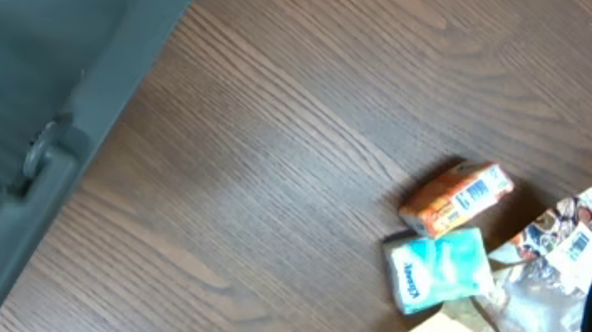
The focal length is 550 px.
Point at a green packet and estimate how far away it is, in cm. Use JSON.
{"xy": [438, 267], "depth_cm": 42.5}
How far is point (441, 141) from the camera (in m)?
0.460
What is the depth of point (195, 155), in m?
0.441
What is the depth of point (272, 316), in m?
0.441
